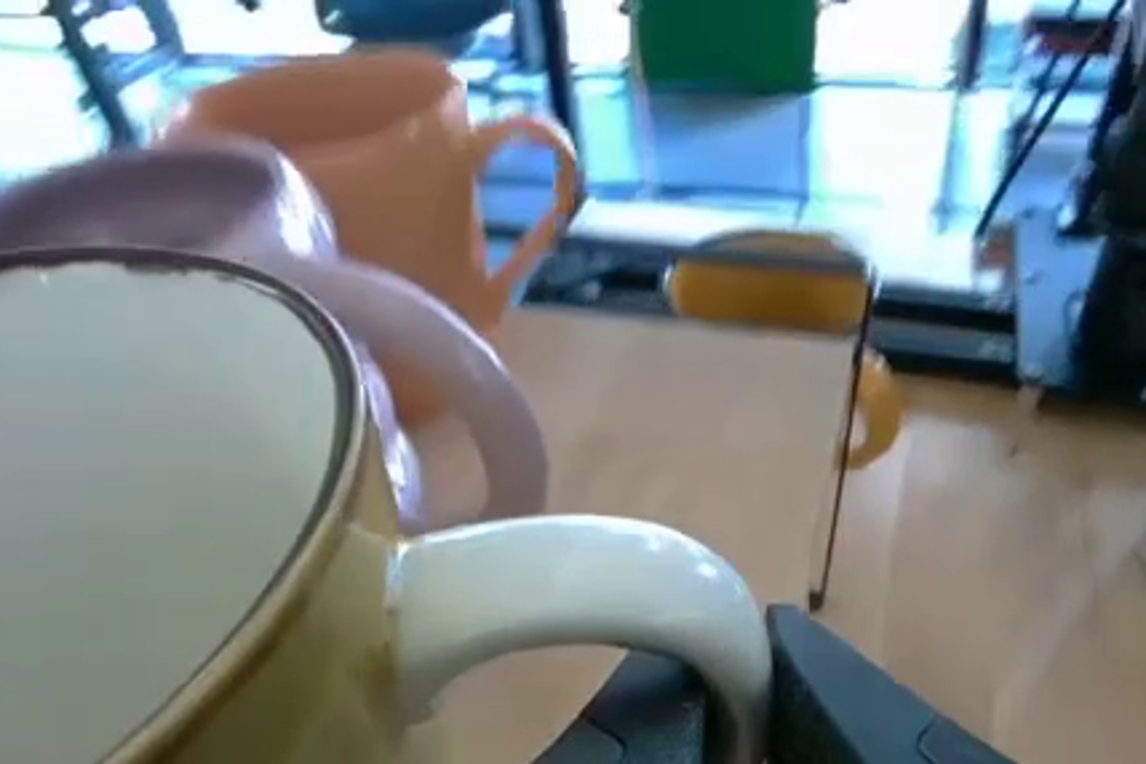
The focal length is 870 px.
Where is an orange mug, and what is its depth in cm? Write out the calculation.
Location: (356, 110)
Edge pixels: (250, 73), (551, 246)
Apparent size = sqrt((551 - 250)**2 + (246 - 73)**2) = 347 px
True size ~ 11.0 cm
Depth = focal length * true size / apparent size = 870 * 11.0 / 347 = 27.6 cm
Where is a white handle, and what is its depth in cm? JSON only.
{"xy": [506, 586], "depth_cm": 8.7}
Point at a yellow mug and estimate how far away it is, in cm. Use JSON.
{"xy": [725, 292], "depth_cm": 47.1}
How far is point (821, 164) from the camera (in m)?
2.559
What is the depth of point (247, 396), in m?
0.108
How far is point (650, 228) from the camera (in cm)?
66.1
